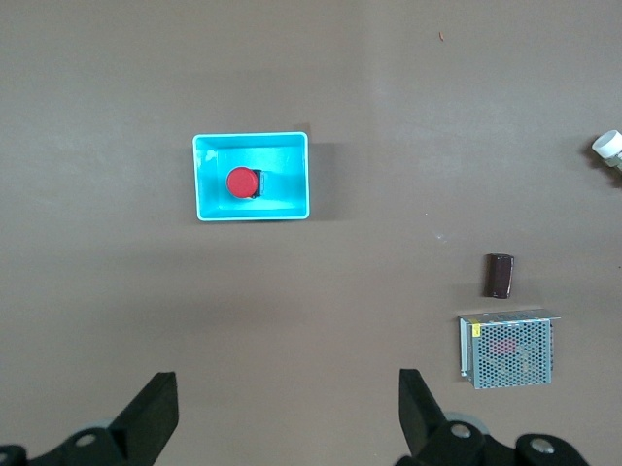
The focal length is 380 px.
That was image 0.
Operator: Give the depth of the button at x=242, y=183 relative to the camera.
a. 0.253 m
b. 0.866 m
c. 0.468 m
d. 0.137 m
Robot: c. 0.468 m
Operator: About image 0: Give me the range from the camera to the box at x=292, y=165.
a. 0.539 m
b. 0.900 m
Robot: a. 0.539 m
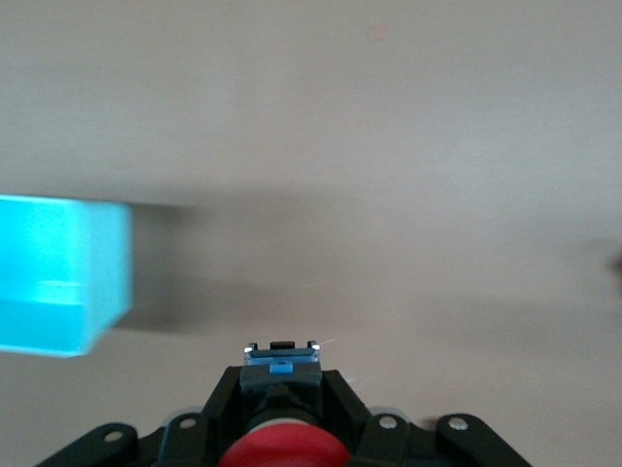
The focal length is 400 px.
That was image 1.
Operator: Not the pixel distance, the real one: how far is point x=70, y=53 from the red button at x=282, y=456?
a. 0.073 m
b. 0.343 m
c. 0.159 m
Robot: b. 0.343 m
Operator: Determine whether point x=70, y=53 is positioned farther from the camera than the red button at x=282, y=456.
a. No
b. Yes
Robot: b. Yes
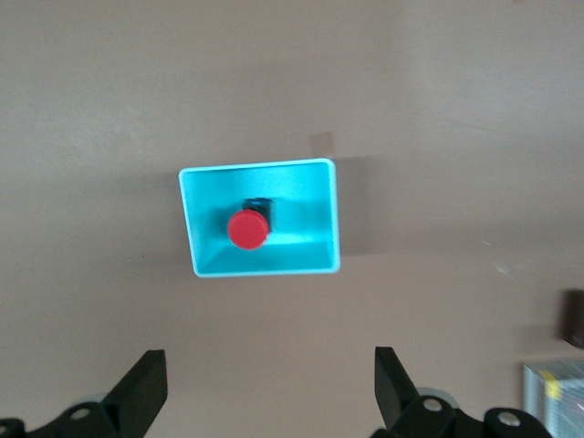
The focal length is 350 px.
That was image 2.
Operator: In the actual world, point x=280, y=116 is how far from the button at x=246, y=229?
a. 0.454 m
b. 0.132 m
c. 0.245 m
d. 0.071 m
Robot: b. 0.132 m
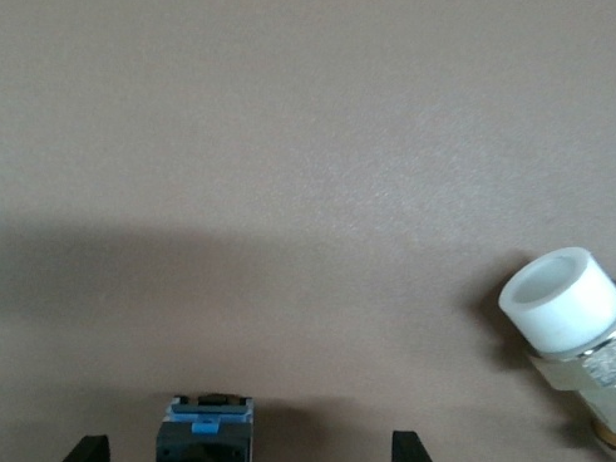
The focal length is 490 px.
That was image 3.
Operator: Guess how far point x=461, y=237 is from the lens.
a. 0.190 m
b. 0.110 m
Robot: a. 0.190 m
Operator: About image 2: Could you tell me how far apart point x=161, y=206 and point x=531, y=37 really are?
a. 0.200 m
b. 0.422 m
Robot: b. 0.422 m
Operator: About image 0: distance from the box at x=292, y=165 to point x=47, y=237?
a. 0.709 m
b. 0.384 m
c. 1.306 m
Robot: b. 0.384 m
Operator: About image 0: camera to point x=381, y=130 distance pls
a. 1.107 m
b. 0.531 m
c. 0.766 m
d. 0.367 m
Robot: b. 0.531 m
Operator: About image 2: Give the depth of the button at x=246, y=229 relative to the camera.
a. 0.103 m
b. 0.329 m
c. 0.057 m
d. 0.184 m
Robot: b. 0.329 m
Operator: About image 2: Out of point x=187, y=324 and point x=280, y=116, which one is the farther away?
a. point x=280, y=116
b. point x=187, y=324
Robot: b. point x=187, y=324
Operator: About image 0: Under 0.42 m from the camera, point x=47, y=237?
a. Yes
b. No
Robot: b. No
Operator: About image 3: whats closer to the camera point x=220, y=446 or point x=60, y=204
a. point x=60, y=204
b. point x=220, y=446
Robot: b. point x=220, y=446
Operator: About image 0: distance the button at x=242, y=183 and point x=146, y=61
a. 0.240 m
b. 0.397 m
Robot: a. 0.240 m
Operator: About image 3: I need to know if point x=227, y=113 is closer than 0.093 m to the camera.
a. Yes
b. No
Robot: b. No
